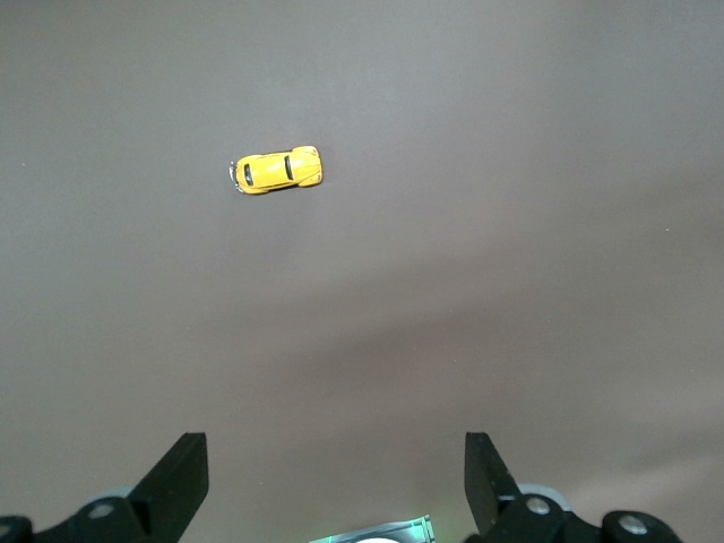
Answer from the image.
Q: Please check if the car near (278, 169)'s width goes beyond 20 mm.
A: Yep.
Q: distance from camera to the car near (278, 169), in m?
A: 0.541 m.
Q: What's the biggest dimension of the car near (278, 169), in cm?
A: 11.7 cm.
